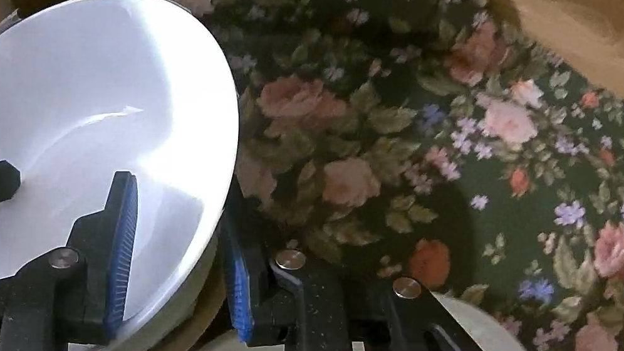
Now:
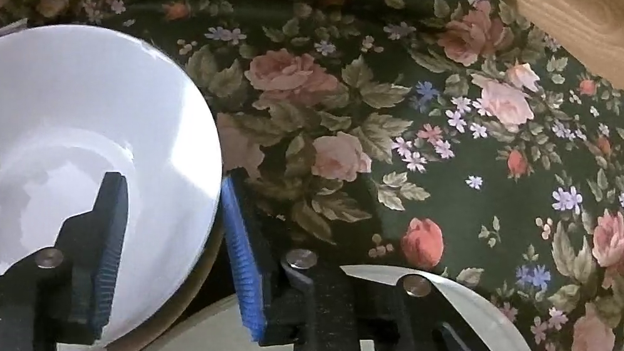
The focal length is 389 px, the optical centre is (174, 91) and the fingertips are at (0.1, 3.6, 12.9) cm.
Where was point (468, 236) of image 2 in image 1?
[473, 254]
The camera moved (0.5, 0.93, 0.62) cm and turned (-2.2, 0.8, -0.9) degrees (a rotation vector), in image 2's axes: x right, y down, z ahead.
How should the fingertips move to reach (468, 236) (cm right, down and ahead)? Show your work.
Match in image 1: (473, 254)
Lens distortion: too large to triangulate
Depth by eye ~ 14.1 cm
Right of the camera ~ 14.6 cm
Down from the camera ~ 7.2 cm
Offset = (right, down, depth) - fingertips = (14.6, 7.2, 14.1) - (0.1, 3.6, 12.9) = (14.5, 3.6, 1.2) cm
Is that point where the fingertips would close? no
